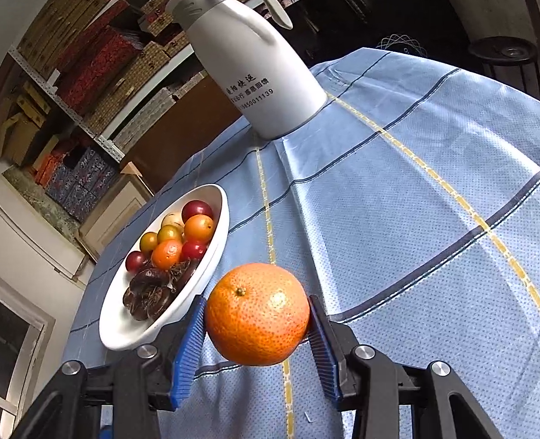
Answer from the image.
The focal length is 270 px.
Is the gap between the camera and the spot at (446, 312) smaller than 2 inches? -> Nope
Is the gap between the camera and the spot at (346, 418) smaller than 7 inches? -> Yep
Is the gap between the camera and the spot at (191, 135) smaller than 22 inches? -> Nope
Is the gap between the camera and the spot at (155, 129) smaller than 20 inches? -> Nope
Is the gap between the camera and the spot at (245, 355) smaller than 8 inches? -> Yep
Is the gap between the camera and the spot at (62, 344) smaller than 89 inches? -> Yep
